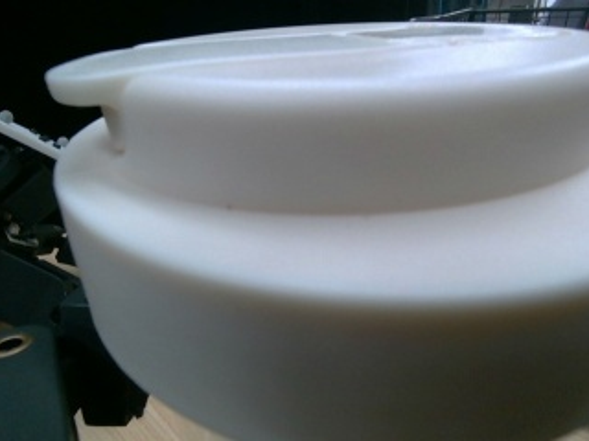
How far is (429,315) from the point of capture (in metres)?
0.050

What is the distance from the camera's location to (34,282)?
19.3cm

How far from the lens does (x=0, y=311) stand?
190 millimetres

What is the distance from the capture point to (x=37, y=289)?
0.194 m

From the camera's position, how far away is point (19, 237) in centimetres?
20.2
